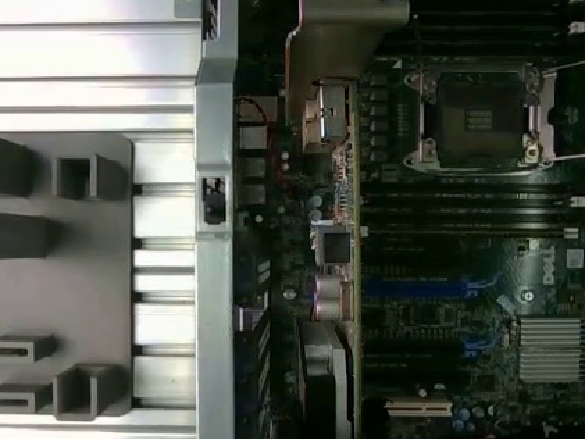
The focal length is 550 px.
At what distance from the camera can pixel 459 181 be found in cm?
37.8

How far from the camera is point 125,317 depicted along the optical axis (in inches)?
15.76

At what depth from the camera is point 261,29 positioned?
38.1 cm

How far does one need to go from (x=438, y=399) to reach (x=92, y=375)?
9.52 inches

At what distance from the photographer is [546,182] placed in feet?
1.23

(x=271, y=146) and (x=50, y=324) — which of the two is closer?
(x=271, y=146)

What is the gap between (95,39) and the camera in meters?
0.41

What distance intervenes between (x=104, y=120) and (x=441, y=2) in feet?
0.83

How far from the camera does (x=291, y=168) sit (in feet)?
1.25

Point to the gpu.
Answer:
(332, 263)

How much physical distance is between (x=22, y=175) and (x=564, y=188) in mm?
383

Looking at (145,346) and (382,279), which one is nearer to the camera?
(382,279)

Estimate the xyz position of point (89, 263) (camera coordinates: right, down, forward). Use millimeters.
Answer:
(-150, 32, 403)

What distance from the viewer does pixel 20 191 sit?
39.4 cm

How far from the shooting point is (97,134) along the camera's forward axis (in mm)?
406

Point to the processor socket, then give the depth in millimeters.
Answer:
[471,124], 378 millimeters

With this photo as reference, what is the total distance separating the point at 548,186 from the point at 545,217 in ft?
0.07

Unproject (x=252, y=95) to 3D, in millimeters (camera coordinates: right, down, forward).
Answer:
(-28, -85, 382)
